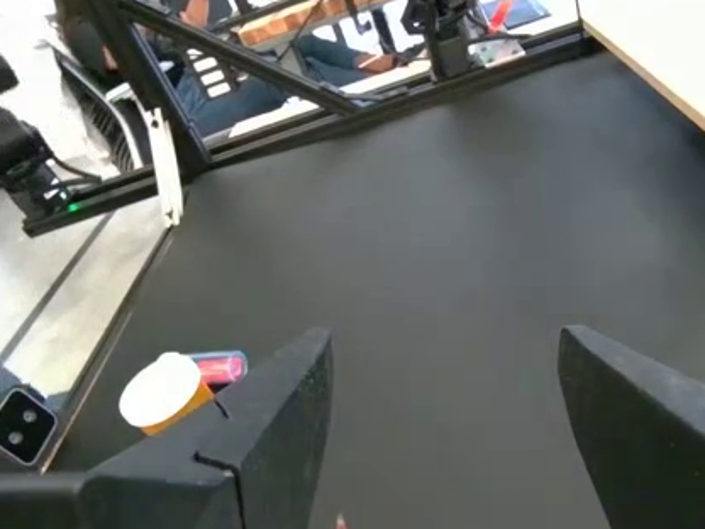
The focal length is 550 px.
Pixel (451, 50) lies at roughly 65.3 cm from the camera.
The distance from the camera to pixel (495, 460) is 28.0 cm.
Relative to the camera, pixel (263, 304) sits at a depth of 47.7 cm.
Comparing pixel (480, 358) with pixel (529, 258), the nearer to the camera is pixel (480, 358).
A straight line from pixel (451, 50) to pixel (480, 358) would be 45.1 cm long.
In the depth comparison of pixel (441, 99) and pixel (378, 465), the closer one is pixel (378, 465).
